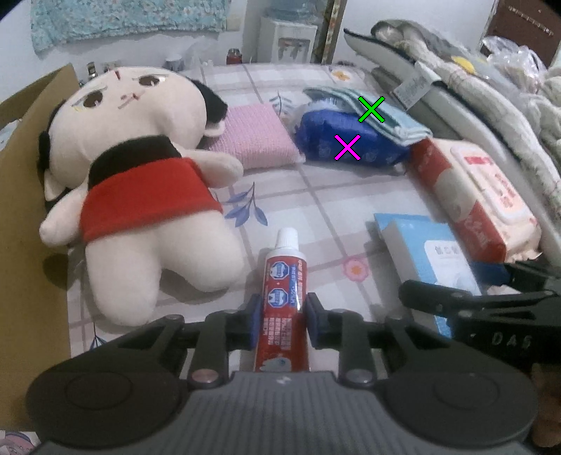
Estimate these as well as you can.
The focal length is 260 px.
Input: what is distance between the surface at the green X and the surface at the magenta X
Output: 2.3 inches.
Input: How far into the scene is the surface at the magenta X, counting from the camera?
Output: 9.9 inches.
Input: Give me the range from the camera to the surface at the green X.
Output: 10.0 inches.
